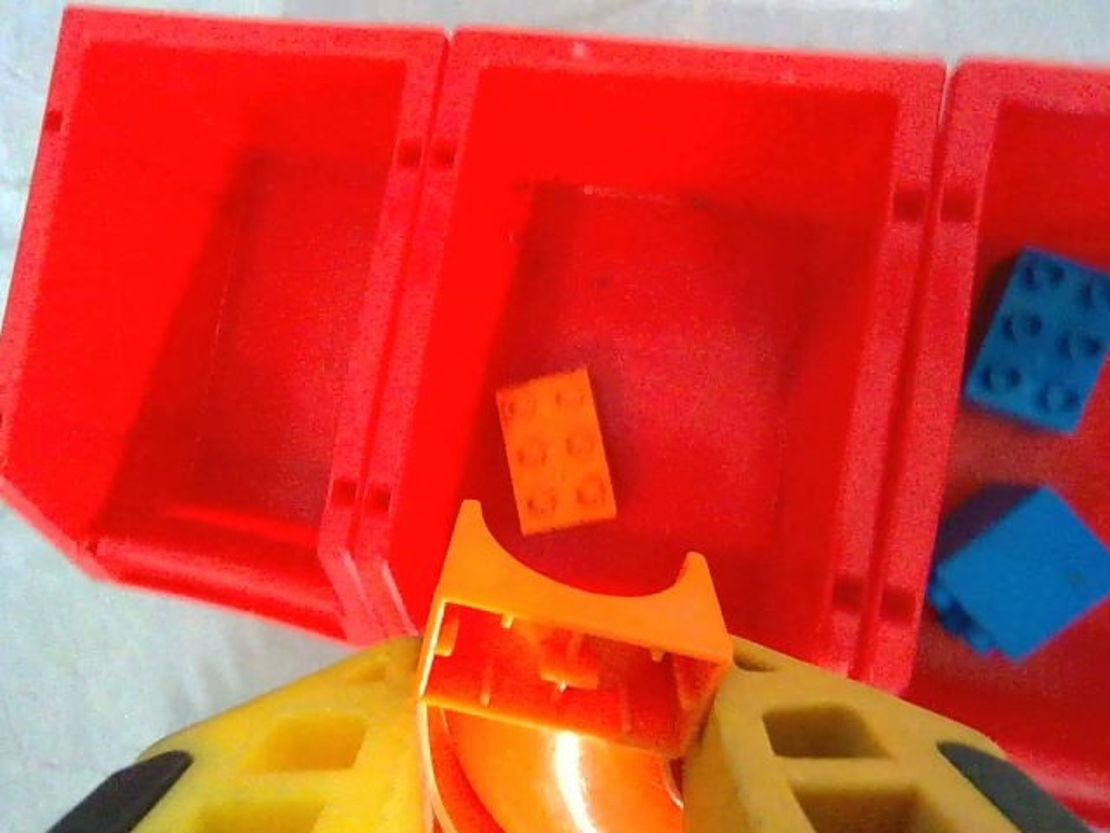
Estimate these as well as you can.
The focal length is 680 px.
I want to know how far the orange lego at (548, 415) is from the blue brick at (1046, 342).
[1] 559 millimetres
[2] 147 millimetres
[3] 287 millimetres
2
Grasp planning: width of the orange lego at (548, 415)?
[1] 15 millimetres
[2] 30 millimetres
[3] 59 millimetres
2
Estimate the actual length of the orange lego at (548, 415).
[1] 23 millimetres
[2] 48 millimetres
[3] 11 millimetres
2
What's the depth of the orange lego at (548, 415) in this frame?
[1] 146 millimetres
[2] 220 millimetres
2
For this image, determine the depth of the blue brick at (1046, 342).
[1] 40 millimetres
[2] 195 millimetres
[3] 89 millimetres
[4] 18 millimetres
2
